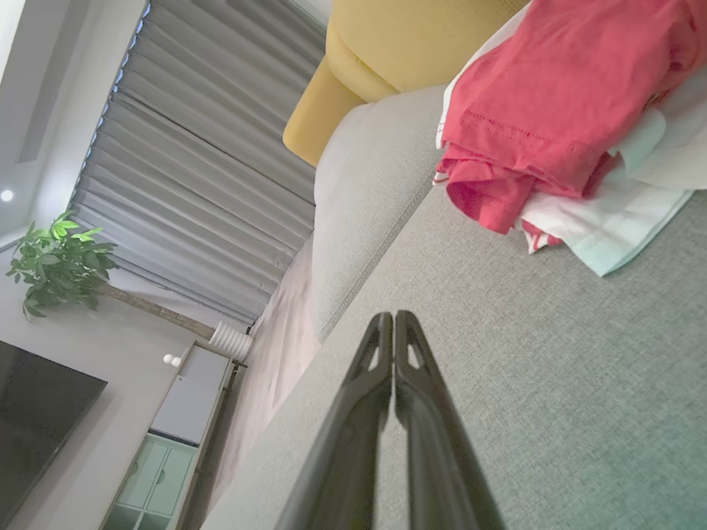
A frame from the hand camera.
Depth reading at the surface at (458, 213)?
0.30m
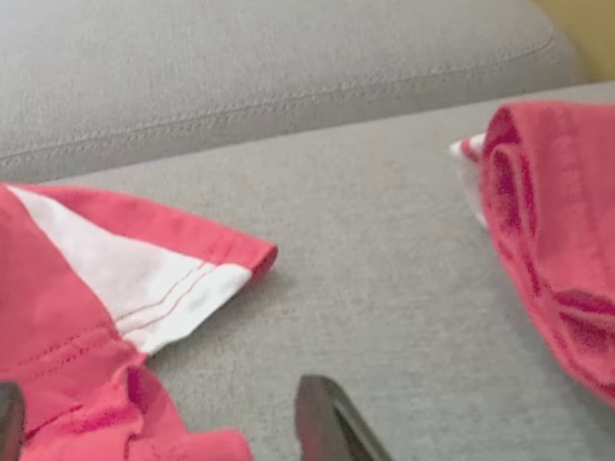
Depth reading at the surface at (497, 453)?
0.16m
